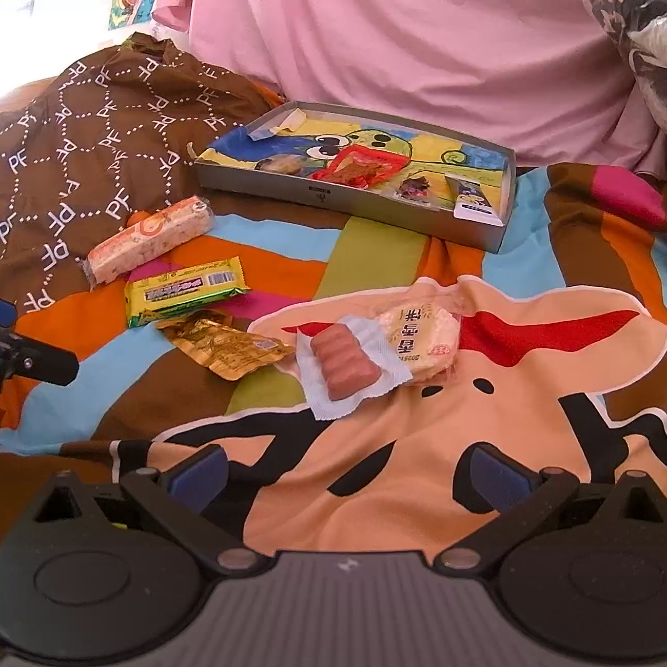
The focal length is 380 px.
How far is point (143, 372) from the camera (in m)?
0.22
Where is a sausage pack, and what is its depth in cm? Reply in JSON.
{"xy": [342, 365], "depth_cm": 24.2}
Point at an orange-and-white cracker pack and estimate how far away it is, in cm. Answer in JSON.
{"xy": [150, 240], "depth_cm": 30.1}
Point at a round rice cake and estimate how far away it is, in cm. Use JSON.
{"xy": [420, 336], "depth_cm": 25.0}
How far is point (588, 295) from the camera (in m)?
0.26
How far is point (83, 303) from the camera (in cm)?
26.7
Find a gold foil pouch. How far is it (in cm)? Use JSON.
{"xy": [227, 345], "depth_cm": 24.8}
